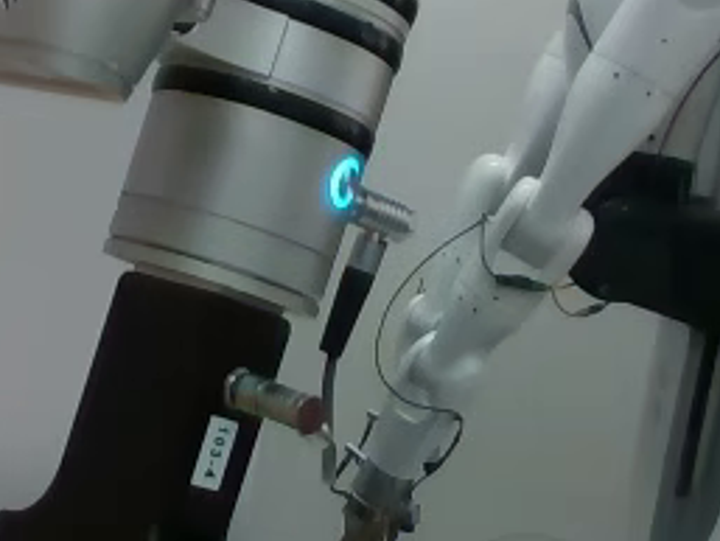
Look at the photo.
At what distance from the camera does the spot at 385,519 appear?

204cm.

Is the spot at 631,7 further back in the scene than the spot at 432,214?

No.

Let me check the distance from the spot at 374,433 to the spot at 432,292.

18cm.

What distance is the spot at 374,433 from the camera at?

205cm.

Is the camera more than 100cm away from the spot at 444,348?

Yes.

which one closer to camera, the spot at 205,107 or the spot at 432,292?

The spot at 205,107.

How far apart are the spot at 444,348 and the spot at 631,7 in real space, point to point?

42cm.

